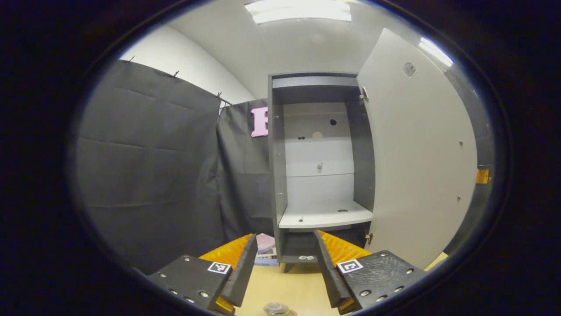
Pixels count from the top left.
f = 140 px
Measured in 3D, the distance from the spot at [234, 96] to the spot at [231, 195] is 83.4 inches.
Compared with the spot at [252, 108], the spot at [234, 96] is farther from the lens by 39.4 inches.
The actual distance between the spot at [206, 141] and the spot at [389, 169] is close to 51.0 inches.
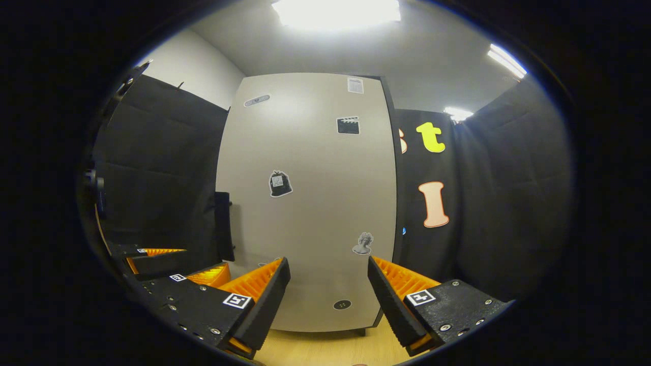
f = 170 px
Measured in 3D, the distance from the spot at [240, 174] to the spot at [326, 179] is 5.7 inches.
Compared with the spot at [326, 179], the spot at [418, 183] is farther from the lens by 21.5 inches.
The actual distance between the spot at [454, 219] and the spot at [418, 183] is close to 13.2 inches.
